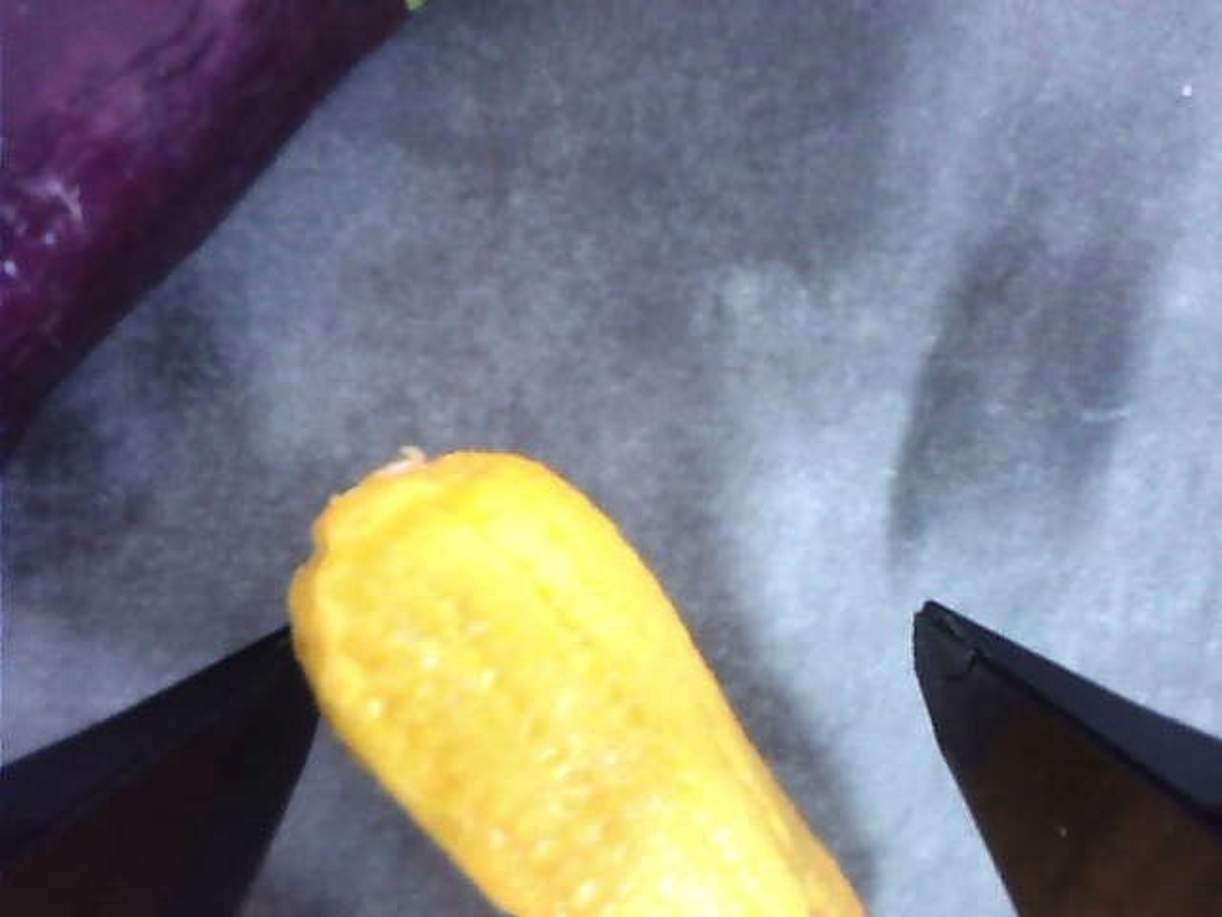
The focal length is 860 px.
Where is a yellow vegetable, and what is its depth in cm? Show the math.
Pixel: (556, 726)
Endpoints: (415, 821), (694, 644)
Size in the image = √((694 − 415)² + (821 − 644)²) = 330 px
Actual size ≈ 4.3 cm
Distance = focal length × actual size / size in the image = 860 × 4.3 / 330 = 11.2 cm
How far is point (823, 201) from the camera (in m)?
0.141
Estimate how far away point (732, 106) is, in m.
0.136
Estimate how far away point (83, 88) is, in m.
0.095
